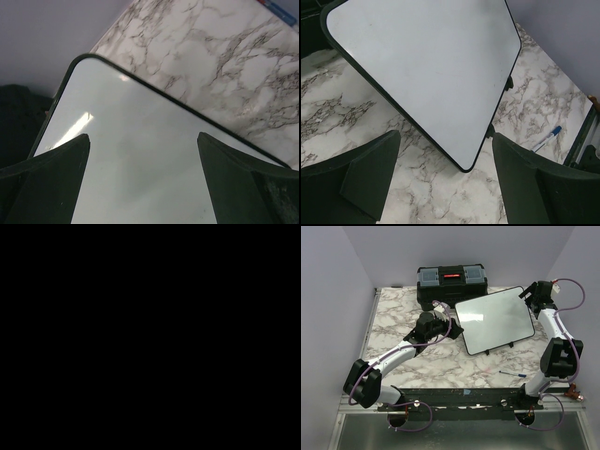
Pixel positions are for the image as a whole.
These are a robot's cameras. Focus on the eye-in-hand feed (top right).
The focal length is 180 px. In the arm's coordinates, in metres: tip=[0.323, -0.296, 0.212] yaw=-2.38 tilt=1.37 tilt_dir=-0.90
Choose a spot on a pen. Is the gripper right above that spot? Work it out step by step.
Pen: pixel (548, 137)
Going straight down, the gripper lands at: (406, 173)
Error right in the picture ≈ 0.340 m
Error up in the picture ≈ 0.101 m
Picture right, in the arm's axes = (cos(yaw), sin(yaw)) = (cos(-2.38), sin(-2.38)) = (-0.724, -0.690)
Picture up, in the arm's axes = (-sin(yaw), cos(yaw)) = (0.690, -0.724)
Move = error right × picture right + error up × picture up = 0.340 × (-0.724, -0.690) + 0.101 × (0.690, -0.724) = (-0.176, -0.308) m
Goal = tip + move = (0.323, -0.296) + (-0.176, -0.308) = (0.147, -0.604) m
Length of the move = √((-0.176)² + (-0.308)²) = 0.355 m
Lined up (within 0.02 m)? 0.355 ≥ 0.02, so no
